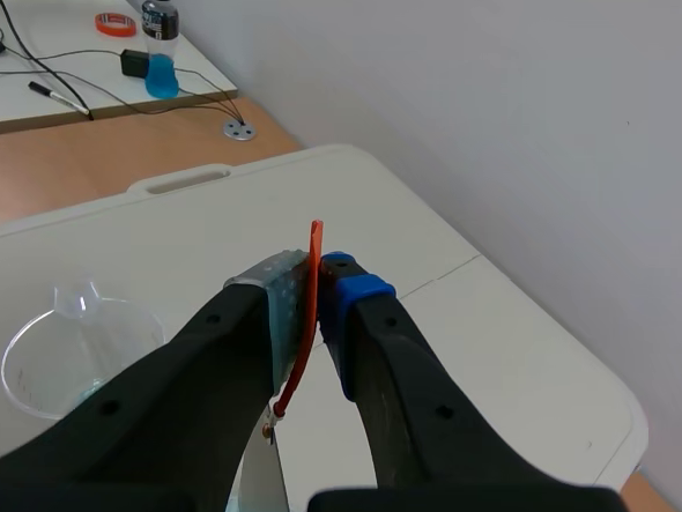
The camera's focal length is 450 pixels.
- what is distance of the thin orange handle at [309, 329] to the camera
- 126 millimetres
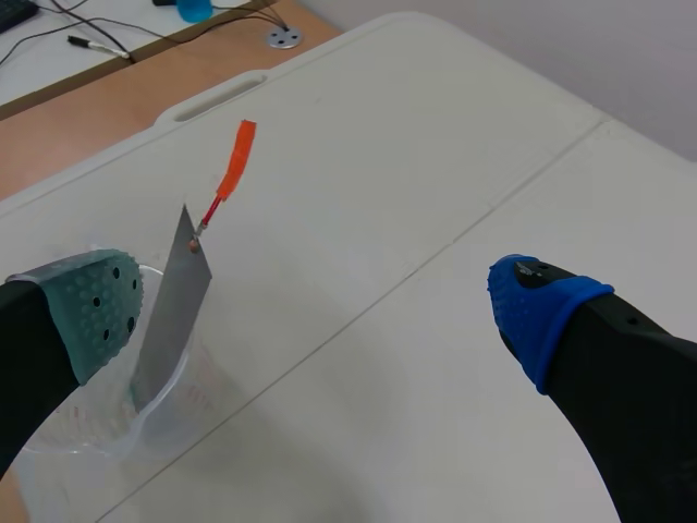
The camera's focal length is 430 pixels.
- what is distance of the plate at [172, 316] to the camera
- 200 millimetres
